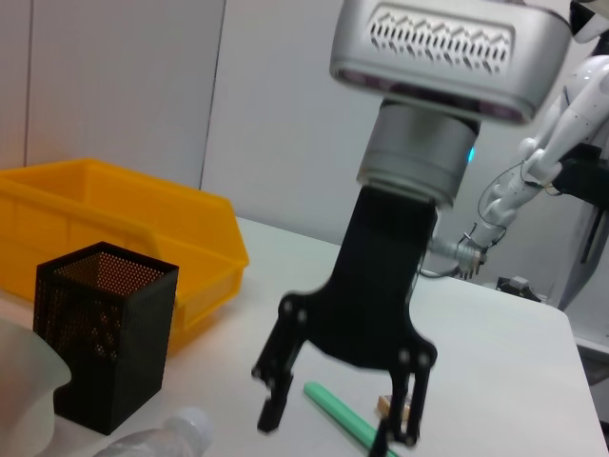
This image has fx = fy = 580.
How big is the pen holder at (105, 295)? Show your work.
Real size ≈ 13.4 cm
Edges: (85, 426), (111, 245)
Size in pixels = √((111 − 85)² + (426 − 245)²) = 183 px
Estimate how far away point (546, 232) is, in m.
2.552
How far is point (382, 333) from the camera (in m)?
0.295
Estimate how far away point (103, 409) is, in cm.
40.8
